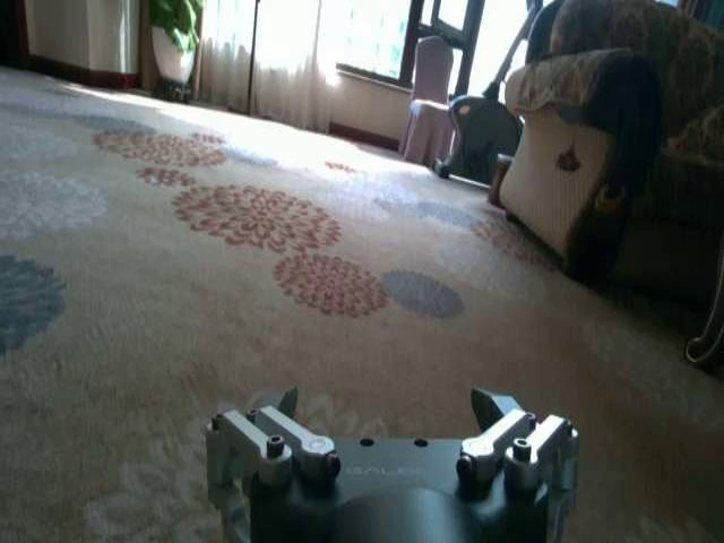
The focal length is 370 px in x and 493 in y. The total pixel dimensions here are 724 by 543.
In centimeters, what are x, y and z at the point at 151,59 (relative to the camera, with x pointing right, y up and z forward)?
(-192.6, 143.8, 326.7)

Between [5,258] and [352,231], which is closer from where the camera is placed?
[5,258]

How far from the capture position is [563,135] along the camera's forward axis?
169.6 cm

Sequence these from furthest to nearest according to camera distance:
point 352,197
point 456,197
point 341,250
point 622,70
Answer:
point 456,197, point 352,197, point 622,70, point 341,250

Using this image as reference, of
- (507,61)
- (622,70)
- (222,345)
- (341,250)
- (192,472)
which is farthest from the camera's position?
(507,61)

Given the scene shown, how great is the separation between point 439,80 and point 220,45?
7.204 feet

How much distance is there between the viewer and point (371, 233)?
1.378 meters

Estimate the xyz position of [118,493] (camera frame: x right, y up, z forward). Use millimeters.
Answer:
(-282, -190, 414)

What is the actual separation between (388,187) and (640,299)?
1.293 m

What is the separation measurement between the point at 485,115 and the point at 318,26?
5.752ft

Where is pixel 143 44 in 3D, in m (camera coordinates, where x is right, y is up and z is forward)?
(-1.995, 1.535, 3.264)

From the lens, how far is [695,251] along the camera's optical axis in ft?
4.718

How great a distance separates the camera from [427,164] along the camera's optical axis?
11.042ft

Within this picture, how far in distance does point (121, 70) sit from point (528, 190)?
10.913 feet

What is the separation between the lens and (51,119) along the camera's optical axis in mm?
1703

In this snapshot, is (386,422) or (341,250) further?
(341,250)

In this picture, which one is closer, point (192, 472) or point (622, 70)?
point (192, 472)

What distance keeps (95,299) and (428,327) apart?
2.293 feet

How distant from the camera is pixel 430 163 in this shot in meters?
3.362

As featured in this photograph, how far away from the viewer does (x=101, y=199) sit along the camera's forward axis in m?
1.082

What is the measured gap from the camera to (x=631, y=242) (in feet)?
4.746

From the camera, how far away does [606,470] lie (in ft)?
2.043

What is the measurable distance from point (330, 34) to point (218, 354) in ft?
11.297
